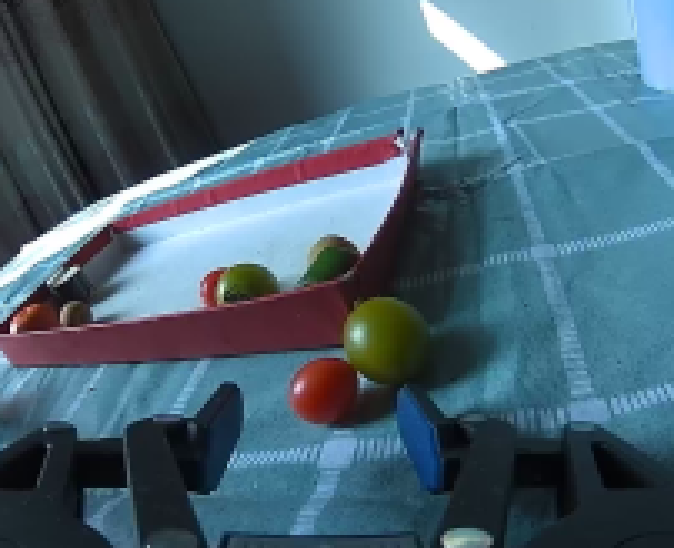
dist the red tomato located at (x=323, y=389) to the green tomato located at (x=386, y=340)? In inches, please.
1.1
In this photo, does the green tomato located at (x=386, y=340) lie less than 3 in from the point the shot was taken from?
no
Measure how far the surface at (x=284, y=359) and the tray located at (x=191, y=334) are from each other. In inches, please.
2.0
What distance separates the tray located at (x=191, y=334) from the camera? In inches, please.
9.8
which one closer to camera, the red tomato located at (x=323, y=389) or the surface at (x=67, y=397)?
red tomato located at (x=323, y=389)
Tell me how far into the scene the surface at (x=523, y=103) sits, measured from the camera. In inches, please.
17.3
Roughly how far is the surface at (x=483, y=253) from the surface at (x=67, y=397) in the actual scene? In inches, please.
10.3
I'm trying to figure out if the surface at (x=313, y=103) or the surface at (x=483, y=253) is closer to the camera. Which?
surface at (x=483, y=253)
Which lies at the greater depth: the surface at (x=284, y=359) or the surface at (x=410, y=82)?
surface at (x=410, y=82)
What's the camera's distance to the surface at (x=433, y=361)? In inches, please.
7.8
